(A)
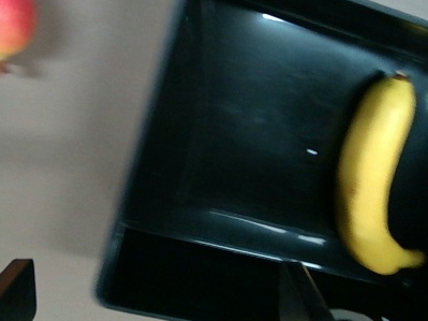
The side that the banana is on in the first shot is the right.
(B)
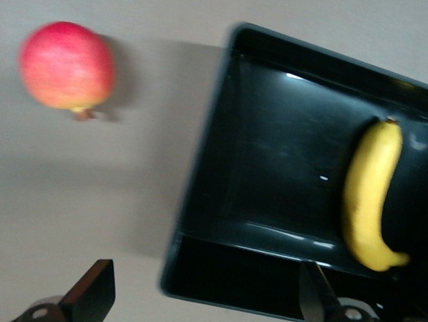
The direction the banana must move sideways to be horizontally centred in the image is left.
